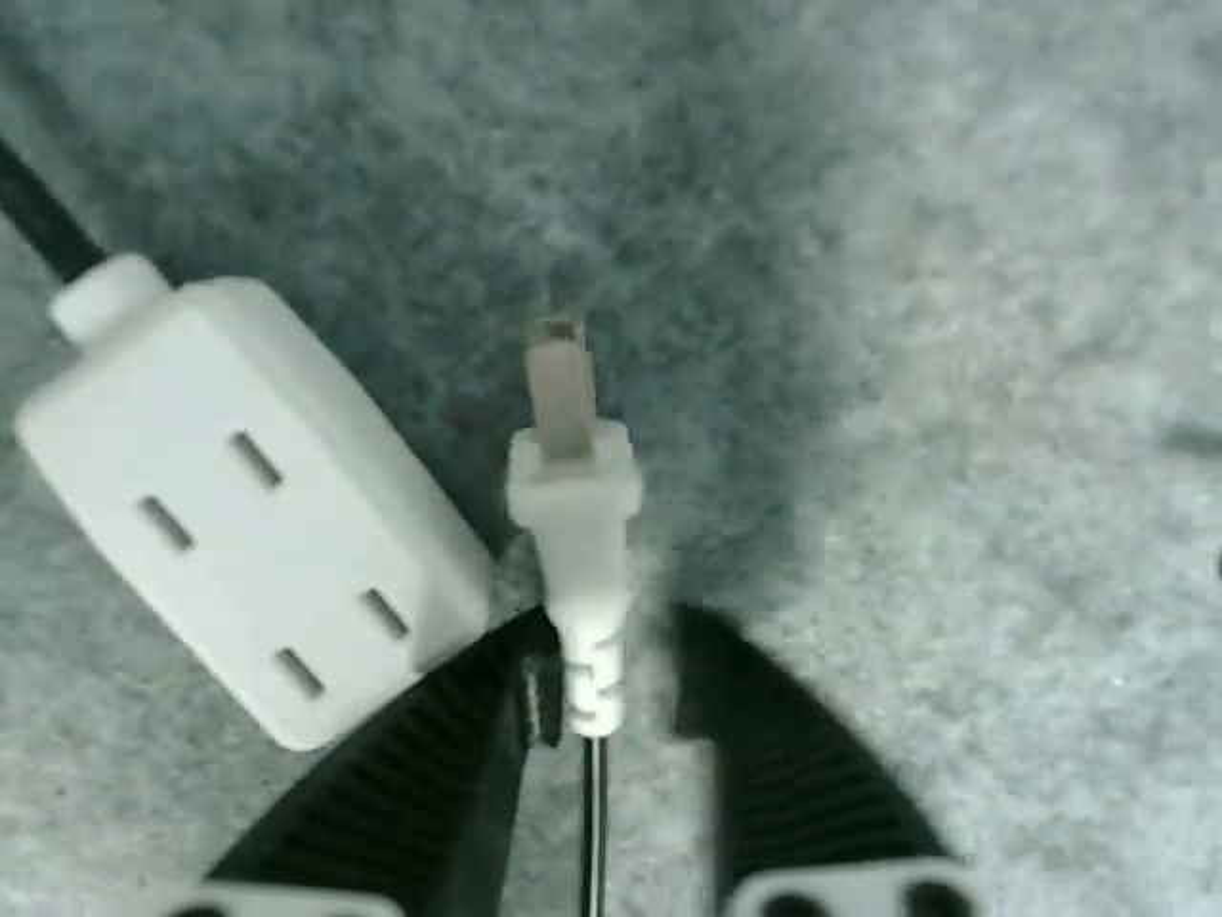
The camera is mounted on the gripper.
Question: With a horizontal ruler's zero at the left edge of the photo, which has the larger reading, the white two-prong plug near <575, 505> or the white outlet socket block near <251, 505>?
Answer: the white two-prong plug

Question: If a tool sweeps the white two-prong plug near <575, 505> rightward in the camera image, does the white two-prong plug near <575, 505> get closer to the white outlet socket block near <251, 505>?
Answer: no

